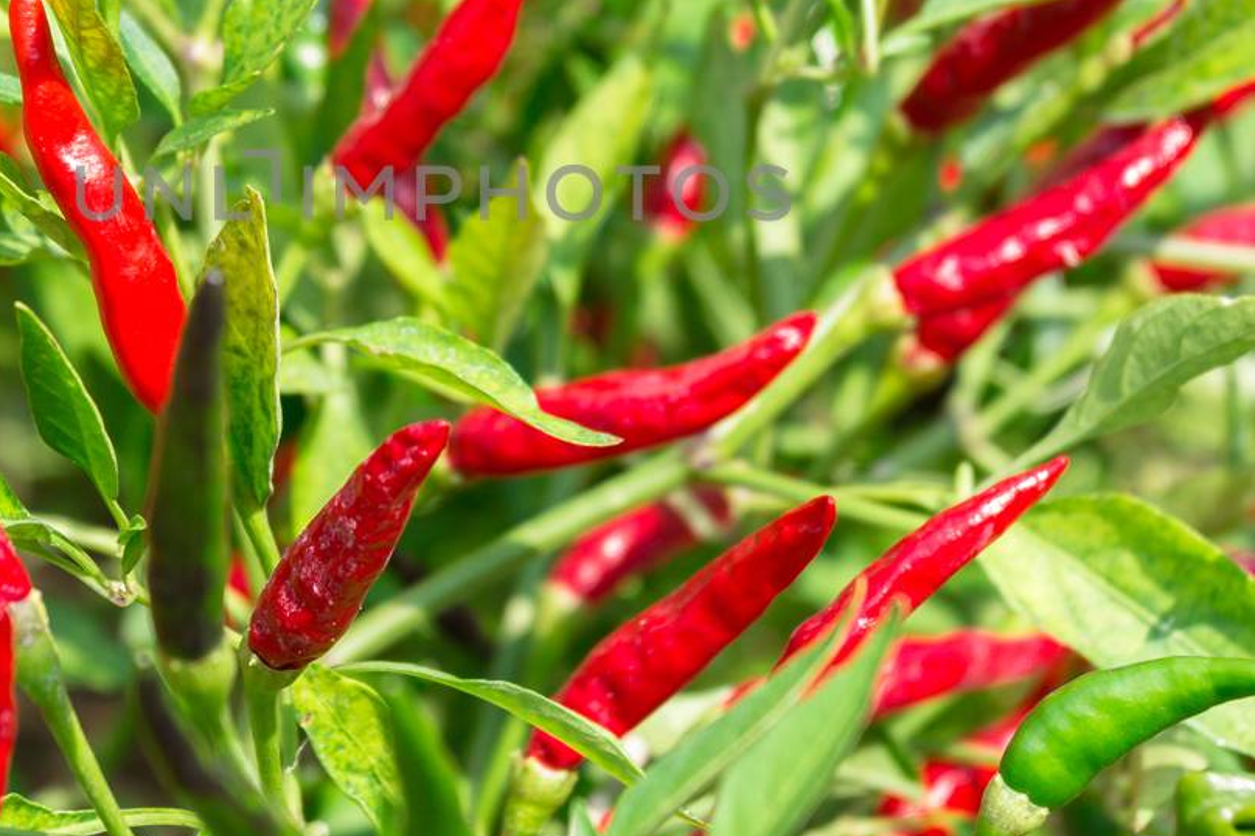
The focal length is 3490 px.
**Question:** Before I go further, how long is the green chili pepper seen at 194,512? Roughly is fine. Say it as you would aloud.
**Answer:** forty-five millimetres

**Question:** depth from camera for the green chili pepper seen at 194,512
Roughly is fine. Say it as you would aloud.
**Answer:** three hundred fifty-five millimetres

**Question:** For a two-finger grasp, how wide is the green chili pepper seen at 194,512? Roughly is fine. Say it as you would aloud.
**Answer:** nine millimetres

